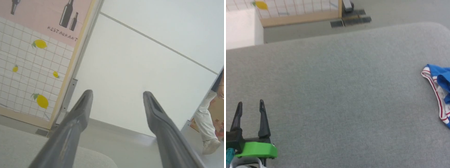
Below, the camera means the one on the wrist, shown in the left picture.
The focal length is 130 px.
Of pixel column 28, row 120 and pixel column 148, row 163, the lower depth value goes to pixel column 28, row 120.
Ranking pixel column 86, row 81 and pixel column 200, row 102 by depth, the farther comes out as pixel column 200, row 102.
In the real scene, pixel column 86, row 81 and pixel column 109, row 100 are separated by 26 centimeters, point to point.
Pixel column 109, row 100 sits 110 centimeters from the camera.
